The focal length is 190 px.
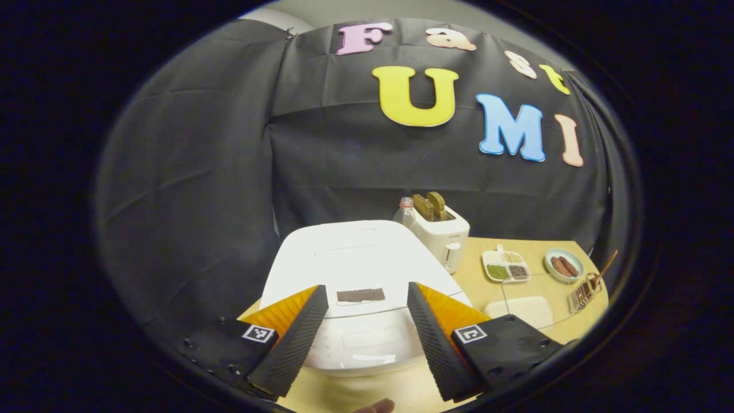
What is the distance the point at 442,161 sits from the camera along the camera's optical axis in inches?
26.59

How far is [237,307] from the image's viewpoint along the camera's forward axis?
0.594 meters

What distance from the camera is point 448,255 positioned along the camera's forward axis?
0.432 m

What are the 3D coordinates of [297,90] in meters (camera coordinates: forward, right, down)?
(0.670, -0.353, -0.675)

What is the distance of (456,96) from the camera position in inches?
21.64

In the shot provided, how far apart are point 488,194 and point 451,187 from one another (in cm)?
18.2

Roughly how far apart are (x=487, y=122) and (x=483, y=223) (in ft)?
1.684

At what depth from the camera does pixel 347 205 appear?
82.5 centimetres

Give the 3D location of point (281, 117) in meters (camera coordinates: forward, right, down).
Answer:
(0.732, -0.434, -0.528)

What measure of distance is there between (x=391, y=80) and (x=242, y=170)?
2.582 feet

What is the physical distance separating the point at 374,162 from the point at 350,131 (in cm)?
18.5

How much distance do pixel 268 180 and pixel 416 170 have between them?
2.308 ft

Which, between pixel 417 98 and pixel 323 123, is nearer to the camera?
pixel 417 98

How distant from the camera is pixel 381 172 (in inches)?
29.17

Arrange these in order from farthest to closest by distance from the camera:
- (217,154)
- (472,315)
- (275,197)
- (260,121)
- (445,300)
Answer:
1. (275,197)
2. (260,121)
3. (217,154)
4. (445,300)
5. (472,315)

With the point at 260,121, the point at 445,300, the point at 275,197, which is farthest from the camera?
the point at 275,197

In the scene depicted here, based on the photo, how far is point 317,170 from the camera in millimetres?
791

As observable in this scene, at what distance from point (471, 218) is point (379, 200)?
0.428 meters

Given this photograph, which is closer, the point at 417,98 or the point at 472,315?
the point at 472,315

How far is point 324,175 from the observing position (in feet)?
2.609

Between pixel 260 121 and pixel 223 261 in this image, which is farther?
pixel 260 121

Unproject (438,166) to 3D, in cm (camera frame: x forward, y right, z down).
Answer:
(68.6, 28.7, -20.0)

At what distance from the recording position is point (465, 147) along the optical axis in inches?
24.84
